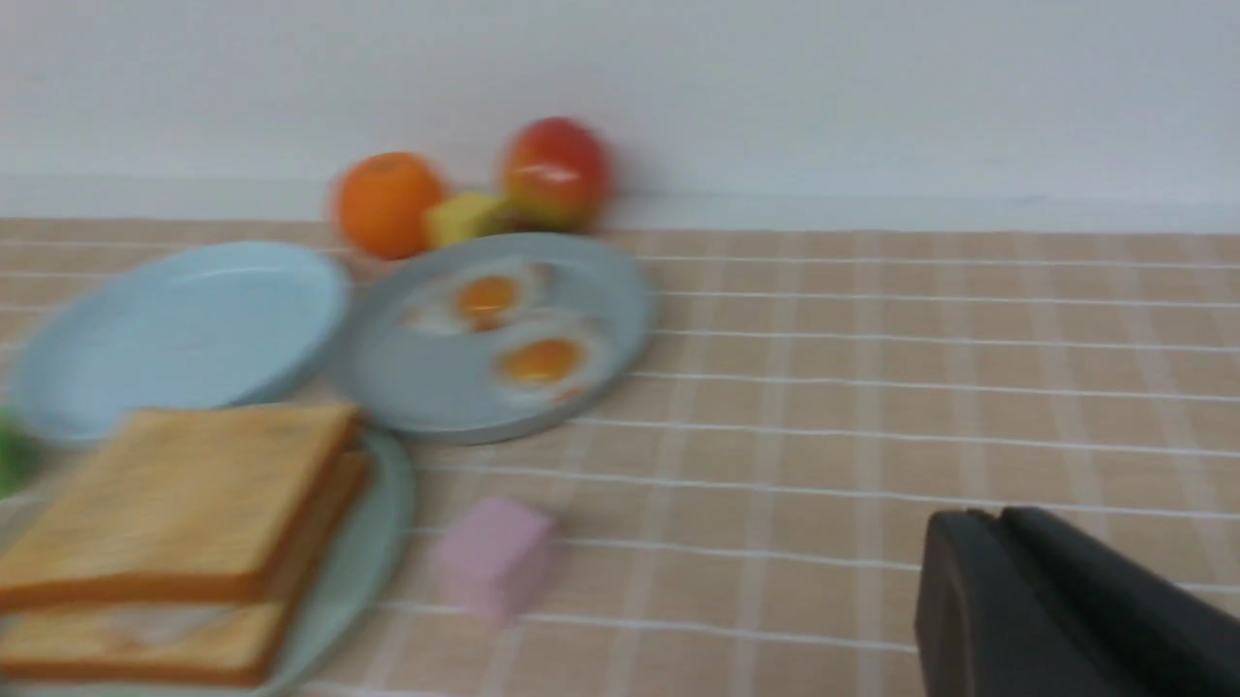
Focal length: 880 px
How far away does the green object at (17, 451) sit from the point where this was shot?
Maybe 45.9 centimetres.

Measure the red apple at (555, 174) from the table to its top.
It stands 7.3 centimetres high.

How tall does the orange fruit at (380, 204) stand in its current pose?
I'd say 5.7 centimetres.

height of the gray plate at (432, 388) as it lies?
Its top is 1.8 centimetres up.

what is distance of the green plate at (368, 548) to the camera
Somewhere near 40.0 centimetres.

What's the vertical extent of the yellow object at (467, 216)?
Its top is 3.4 centimetres up.

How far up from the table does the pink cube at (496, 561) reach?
Its top is 3.6 centimetres up.

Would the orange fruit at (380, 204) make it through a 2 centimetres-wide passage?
nope

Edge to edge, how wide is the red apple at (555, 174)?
About 7.2 centimetres.

